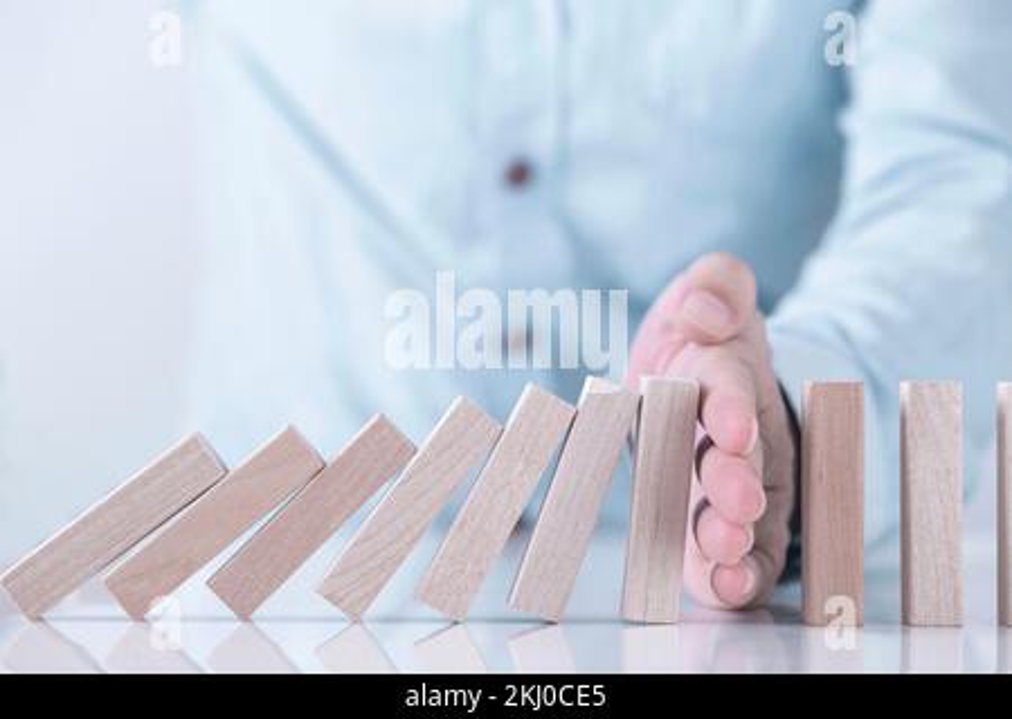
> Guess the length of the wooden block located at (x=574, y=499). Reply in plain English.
7.2 centimeters, roughly.
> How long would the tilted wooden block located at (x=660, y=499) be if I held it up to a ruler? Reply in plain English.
7.3 centimeters or so.
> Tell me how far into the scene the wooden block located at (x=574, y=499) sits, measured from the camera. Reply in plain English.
About 76.8 centimeters from the camera.
